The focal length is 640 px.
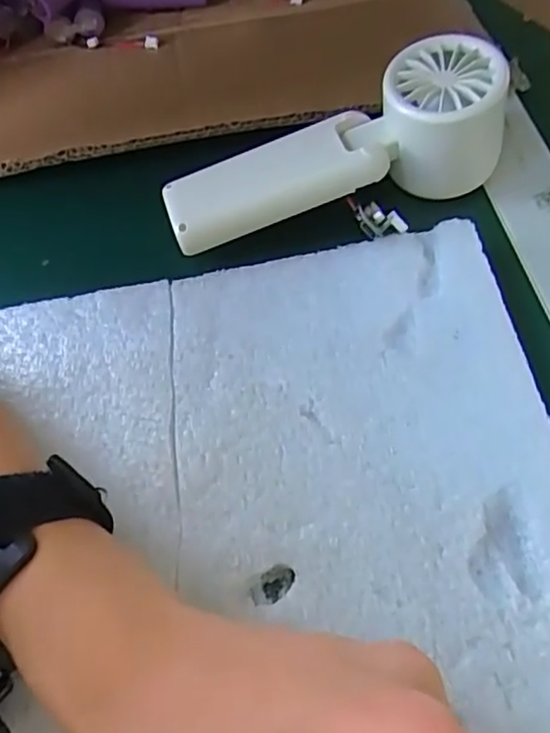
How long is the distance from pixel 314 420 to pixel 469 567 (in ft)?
0.254

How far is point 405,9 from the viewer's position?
16.16 inches

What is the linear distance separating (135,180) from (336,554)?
0.215 meters

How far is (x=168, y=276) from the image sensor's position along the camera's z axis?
295 mm

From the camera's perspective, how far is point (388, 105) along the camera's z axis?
291mm

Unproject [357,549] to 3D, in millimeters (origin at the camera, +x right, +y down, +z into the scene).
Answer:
(30, 66, 235)

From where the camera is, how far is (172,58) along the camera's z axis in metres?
0.388

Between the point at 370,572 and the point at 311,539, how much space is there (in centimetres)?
2.3

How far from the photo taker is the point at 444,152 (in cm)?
29.4

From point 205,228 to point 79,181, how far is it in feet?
0.288

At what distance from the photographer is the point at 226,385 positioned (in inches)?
10.50

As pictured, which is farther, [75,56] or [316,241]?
[75,56]

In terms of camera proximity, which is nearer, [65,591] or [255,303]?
[65,591]

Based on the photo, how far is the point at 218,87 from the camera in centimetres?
42.4

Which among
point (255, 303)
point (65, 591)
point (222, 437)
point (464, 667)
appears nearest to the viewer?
point (65, 591)

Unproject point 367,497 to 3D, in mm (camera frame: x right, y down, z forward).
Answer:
(35, 49, 243)

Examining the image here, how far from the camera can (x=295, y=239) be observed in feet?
0.979

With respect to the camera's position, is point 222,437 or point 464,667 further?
point 222,437

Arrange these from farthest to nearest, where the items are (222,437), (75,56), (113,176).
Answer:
(75,56) > (113,176) > (222,437)

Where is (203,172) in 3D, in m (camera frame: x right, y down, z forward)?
(-0.035, -0.095, 0.310)

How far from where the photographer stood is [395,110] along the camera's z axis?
0.950 feet

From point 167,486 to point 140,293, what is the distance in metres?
0.094

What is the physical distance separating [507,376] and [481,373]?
10mm
